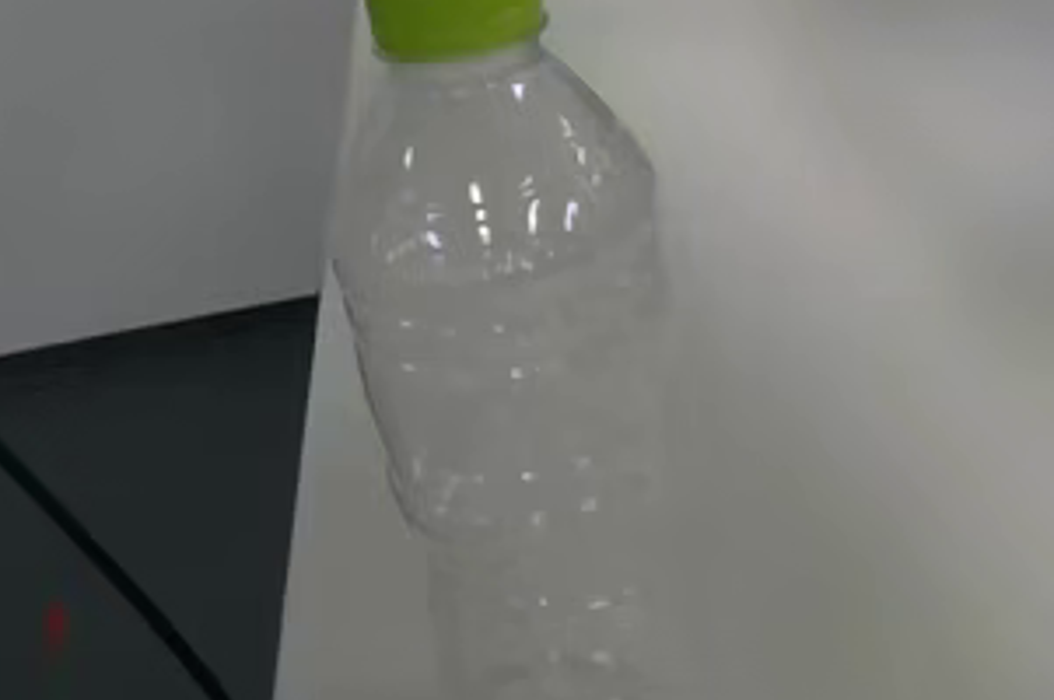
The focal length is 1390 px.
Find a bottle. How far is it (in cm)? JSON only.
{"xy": [491, 253], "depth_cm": 24.2}
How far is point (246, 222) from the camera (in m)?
1.923
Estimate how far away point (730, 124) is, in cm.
65.8
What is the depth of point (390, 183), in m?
0.243
